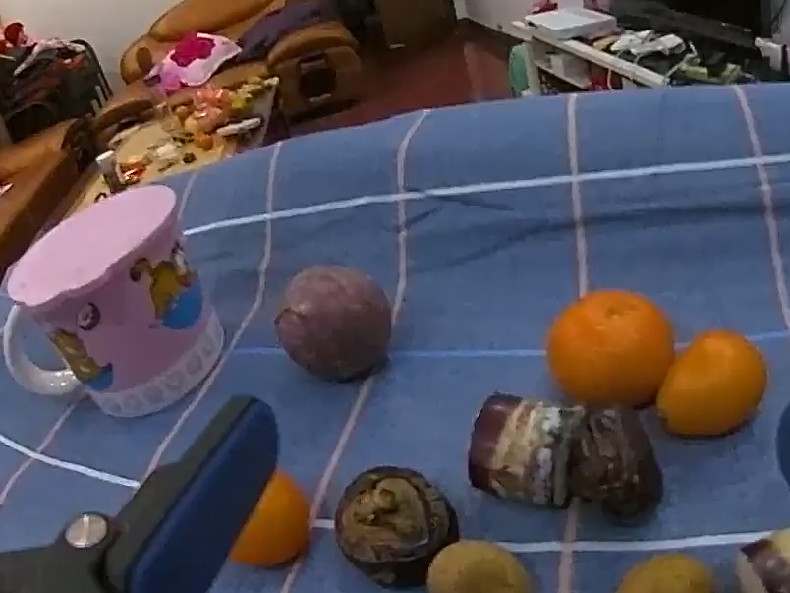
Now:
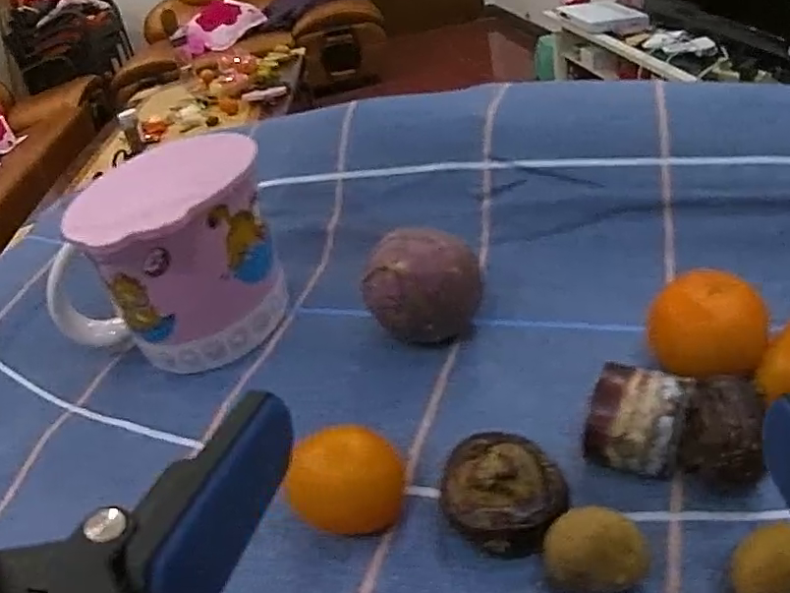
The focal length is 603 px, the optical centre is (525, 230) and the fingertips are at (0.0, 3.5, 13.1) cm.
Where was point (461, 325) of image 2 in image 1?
[374, 358]
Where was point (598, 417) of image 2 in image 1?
[483, 450]
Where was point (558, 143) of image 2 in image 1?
[470, 168]
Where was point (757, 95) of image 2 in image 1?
[675, 100]
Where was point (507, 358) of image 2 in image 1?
[419, 389]
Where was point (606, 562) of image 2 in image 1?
out of view
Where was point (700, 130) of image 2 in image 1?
[613, 142]
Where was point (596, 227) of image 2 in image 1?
[511, 250]
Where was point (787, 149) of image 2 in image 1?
[705, 154]
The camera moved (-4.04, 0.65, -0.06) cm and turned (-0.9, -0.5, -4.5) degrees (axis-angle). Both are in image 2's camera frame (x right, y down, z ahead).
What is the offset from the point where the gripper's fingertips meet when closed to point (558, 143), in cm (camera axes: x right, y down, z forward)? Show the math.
In image 1: (470, 168)
Lens distortion: small
Corrected for the turn = (470, 168) rotated by (0.9, 0.5, 4.5) degrees = (481, 155)
Disparity in x = 481 − 558 = -77 px
Pixels from centre = 481 − 525 = -44 px
Depth = (focal length × move right − pixels from centre × move ahead) / disparity = (603 × (-4.04) − (-44) × (-0.06)) / (-77) = (-2436.12 − 2.64) / (-77) = -2438.76 / (-77) = 31.7 cm
Right of the camera = (x − centre x) × depth / focal length = (558 − 525) × 31.7 / 603 = 1.7 cm
Down from the camera = (y − centre y) × depth / focal length = (143 − 230) × 31.7 / 603 = -4.6 cm
Offset = (right, down, depth) − fingertips = (1.7, -4.6, 31.7) − (0.0, 3.5, 13.1) = (1.7, -8.1, 18.6) cm
Would the fingertips close on that exact spot? no
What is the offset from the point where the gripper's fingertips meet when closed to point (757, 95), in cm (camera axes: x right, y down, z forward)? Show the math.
In image 1: (675, 100)
Lens distortion: too large to triangulate
Depth ≈ 30.3 cm
Right of the camera ≈ 12.5 cm
Down from the camera ≈ -7.3 cm
Offset = (right, down, depth) − fingertips = (12.5, -7.3, 30.3) − (0.0, 3.5, 13.1) = (12.5, -10.8, 17.2) cm
Would the fingertips close on that exact spot? no
